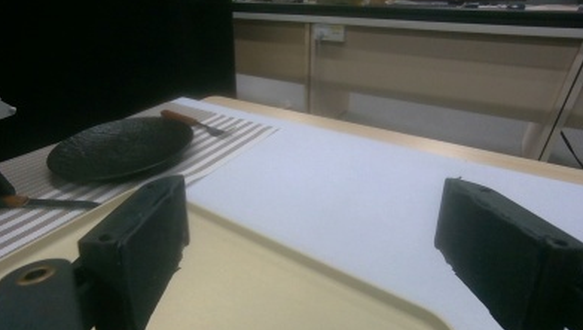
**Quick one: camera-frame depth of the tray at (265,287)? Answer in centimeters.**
around 28.3 centimeters

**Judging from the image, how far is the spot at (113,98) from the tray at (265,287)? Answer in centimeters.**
around 70.4 centimeters

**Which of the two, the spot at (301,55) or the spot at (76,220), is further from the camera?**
the spot at (301,55)

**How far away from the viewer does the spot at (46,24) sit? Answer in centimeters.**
around 62.9 centimeters

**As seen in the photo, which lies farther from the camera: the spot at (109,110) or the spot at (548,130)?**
the spot at (548,130)

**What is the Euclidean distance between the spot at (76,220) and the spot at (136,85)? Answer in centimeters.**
around 57.8 centimeters

